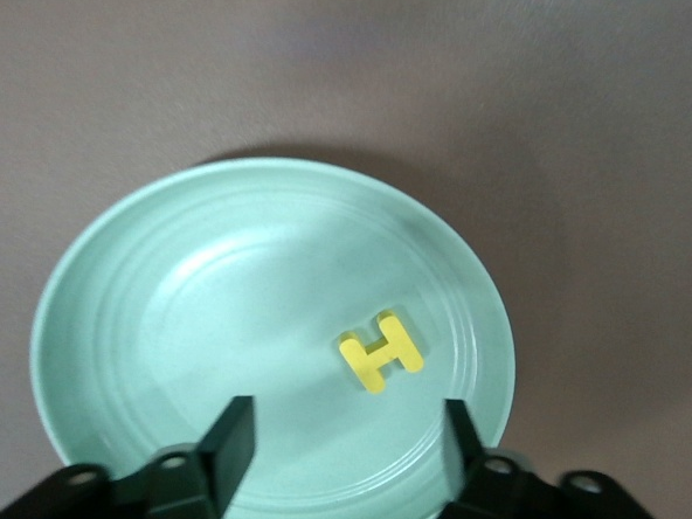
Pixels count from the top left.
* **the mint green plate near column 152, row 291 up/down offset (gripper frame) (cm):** up: 5
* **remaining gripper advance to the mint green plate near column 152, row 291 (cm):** 4
